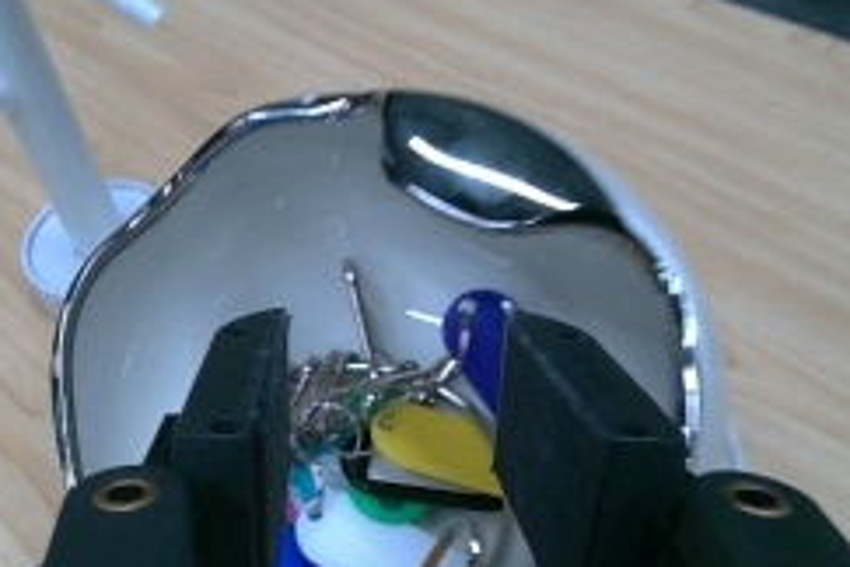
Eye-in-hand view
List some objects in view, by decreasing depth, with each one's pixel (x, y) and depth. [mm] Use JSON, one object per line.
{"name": "blue key tag", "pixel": [473, 330], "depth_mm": 196}
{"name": "green key tag", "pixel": [383, 509], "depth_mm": 192}
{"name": "yellow key tag", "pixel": [431, 442], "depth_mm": 192}

